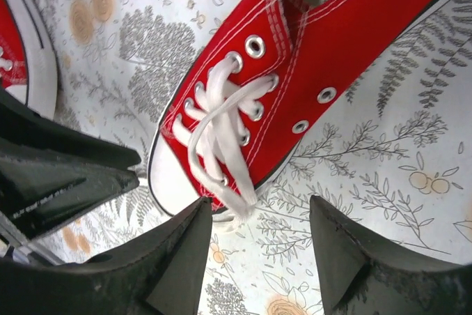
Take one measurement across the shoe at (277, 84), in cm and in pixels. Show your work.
True span ≈ 6.4 cm
Edges: (216, 33), (318, 118)
Span in the image = √((318 - 216)² + (118 - 33)²) = 133 px
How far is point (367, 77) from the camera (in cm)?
16.0
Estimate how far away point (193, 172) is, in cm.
17.2
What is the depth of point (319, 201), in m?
0.134
